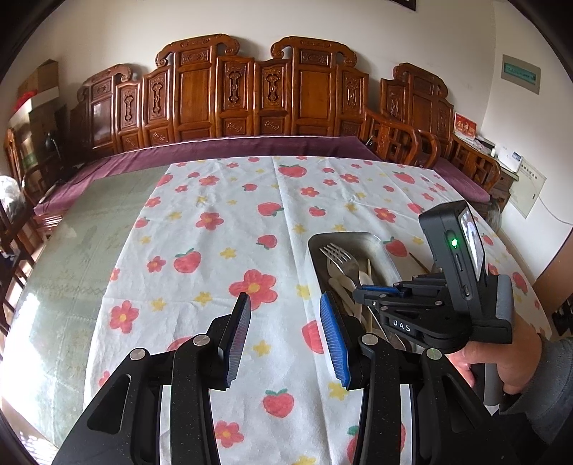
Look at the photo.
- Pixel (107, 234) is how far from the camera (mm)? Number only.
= 372
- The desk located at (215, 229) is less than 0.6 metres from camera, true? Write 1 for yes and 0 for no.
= 1
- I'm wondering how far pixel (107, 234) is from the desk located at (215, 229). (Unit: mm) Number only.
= 267
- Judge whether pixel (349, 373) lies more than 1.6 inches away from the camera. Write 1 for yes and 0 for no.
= 1
